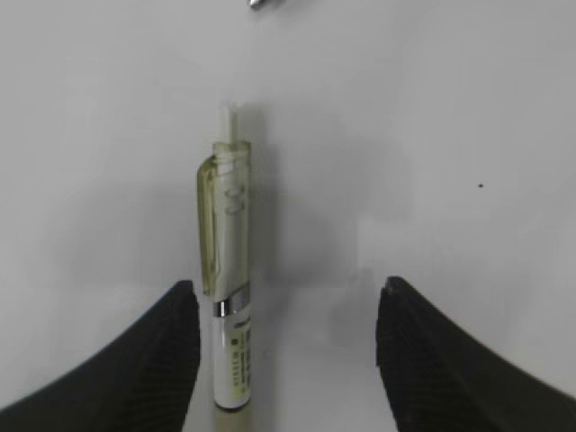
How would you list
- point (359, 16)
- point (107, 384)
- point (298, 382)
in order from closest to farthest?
point (107, 384) < point (359, 16) < point (298, 382)

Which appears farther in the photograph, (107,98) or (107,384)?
(107,98)

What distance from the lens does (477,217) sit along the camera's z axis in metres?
0.137

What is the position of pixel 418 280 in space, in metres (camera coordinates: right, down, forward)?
(0.041, 0.026, 0.142)

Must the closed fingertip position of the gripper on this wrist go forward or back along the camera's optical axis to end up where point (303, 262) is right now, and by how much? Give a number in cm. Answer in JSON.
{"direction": "forward", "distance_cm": 1.9}

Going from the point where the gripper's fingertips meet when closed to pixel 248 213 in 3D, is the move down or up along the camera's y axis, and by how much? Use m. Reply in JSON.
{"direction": "up", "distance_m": 0.021}

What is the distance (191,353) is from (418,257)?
7.5 centimetres

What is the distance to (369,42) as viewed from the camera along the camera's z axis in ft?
0.408

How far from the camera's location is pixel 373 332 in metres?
0.146

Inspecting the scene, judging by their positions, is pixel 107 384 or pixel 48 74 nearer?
pixel 107 384

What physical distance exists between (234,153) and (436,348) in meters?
0.073

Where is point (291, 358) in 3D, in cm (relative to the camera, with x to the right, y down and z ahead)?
(0.0, 5.3, 14.8)

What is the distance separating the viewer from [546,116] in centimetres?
13.0

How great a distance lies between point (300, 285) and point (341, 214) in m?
0.027

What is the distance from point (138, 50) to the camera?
0.406ft

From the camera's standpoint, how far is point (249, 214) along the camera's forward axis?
135mm

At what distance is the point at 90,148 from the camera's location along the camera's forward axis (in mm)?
130

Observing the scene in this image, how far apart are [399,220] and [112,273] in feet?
0.300

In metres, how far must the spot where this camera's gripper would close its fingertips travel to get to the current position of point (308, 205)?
0.028

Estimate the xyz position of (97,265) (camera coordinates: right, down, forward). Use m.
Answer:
(-0.060, 0.021, 0.139)

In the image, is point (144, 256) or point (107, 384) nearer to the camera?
point (107, 384)

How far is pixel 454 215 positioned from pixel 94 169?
11.0 cm

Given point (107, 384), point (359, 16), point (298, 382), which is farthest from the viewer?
point (298, 382)

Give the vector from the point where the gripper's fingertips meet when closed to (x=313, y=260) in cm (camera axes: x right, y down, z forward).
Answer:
(0.9, -0.6, 1.9)

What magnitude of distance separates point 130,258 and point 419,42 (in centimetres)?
10.7

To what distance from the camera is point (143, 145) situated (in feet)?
0.427

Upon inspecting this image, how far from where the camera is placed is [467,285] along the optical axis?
0.142m
